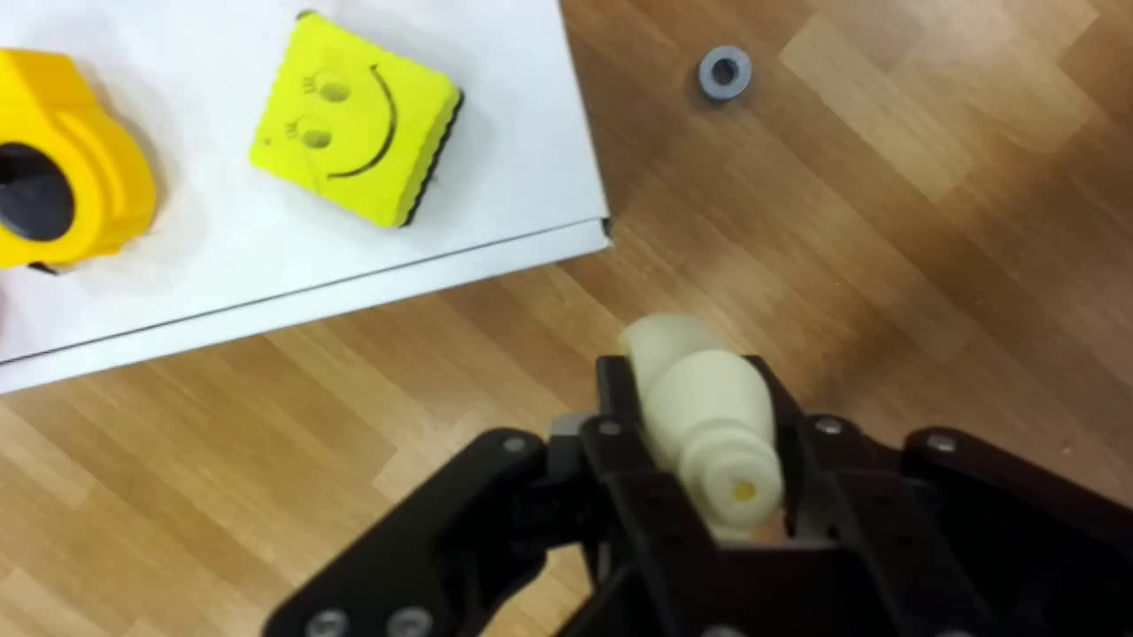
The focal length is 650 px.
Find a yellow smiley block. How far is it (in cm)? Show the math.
Position in the image: (359, 111)
Edges: (274, 84), (434, 160)
Size in the image = sqrt((434 - 274)**2 + (160 - 84)**2) = 177 px
Real size ~ 5.1 cm
Depth = focal length * real size / size in the image = 650 * 5.1 / 177 = 18.7 cm
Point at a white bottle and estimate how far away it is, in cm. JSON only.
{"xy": [702, 387], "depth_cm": 13.6}
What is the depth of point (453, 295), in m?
0.334
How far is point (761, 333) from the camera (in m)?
0.329
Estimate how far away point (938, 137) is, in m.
0.310
